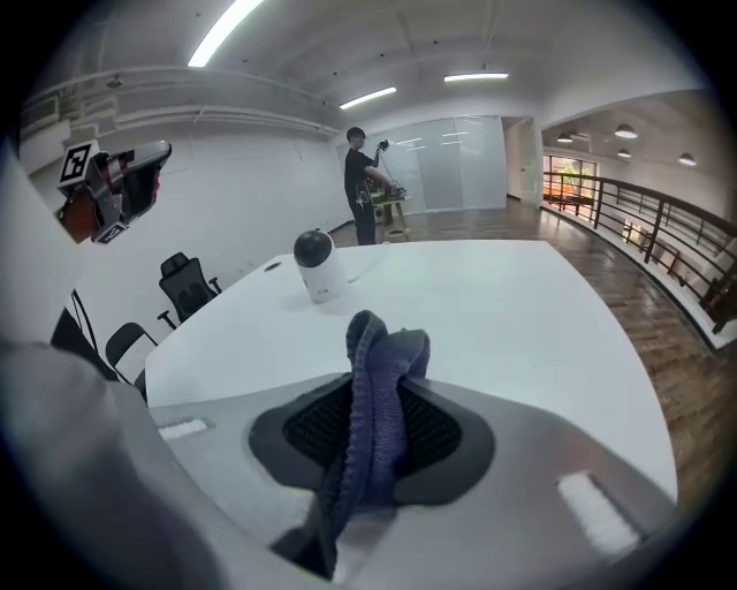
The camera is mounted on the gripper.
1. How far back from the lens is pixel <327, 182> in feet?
about 12.4 feet
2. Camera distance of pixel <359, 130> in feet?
about 5.1 feet
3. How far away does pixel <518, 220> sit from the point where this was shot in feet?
about 8.1 feet
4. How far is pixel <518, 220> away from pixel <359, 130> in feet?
about 9.6 feet
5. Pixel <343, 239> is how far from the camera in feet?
about 11.3 feet
